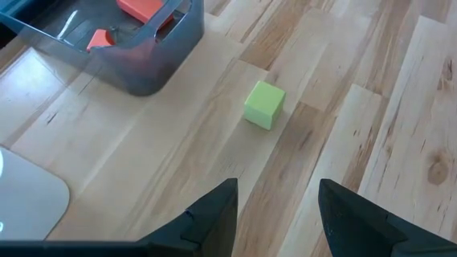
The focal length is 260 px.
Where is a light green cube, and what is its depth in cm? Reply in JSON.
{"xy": [265, 101], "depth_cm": 23.8}
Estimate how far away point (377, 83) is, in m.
0.28
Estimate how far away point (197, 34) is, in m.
0.29
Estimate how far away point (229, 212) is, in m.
0.08
